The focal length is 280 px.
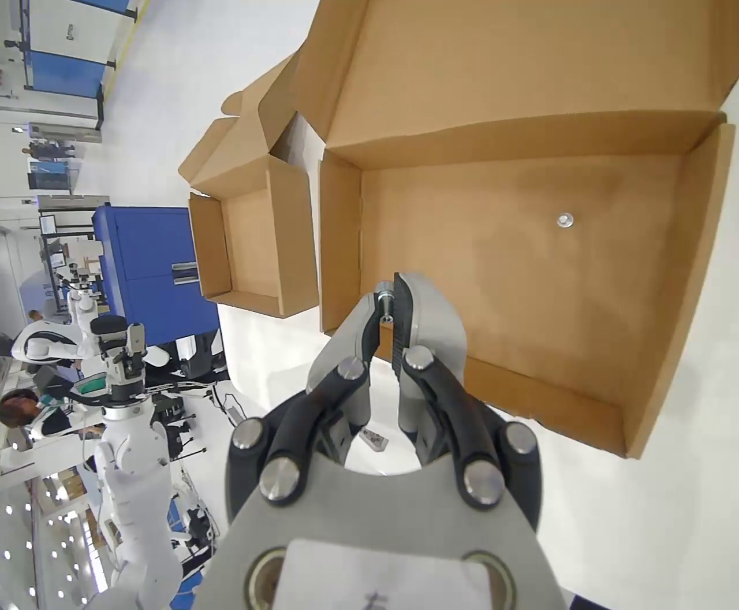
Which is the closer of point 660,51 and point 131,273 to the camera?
point 660,51

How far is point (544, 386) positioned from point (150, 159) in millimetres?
4089

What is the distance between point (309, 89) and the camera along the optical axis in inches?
11.05

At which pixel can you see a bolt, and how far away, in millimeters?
(385, 301), 124 millimeters

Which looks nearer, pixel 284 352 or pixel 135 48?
pixel 284 352

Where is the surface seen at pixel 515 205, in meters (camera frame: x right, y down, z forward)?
(0.127, -0.078, 0.258)

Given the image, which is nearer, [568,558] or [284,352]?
[568,558]

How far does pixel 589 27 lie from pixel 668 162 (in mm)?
111

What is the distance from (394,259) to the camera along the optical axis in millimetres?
346

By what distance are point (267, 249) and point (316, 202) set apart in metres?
0.17

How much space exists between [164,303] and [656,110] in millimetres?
1429

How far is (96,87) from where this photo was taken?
135.56 inches

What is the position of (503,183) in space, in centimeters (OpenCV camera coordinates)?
(11.7, -9.9, 26.1)

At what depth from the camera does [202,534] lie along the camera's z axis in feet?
11.47

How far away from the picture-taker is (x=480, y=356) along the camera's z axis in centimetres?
29.9

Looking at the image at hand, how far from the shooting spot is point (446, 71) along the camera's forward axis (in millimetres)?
229

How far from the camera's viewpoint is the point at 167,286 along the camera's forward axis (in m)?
1.11

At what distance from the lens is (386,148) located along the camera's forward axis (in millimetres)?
276
